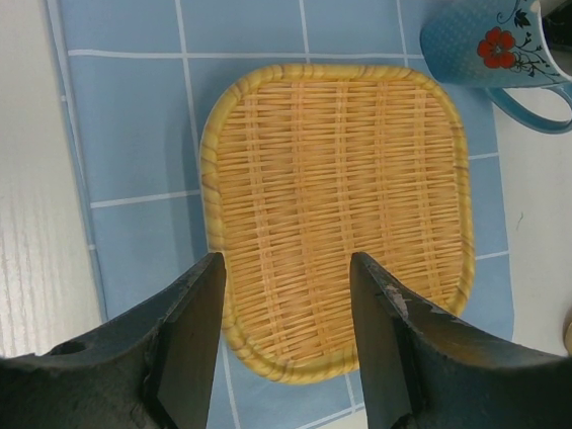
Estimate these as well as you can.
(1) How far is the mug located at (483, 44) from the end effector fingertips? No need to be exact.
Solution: Around 8 in
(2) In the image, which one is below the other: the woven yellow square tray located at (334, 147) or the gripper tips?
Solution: The gripper tips
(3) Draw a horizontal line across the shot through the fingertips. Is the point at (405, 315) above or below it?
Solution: Below
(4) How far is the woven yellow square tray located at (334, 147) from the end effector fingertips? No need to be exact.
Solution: Around 6 in
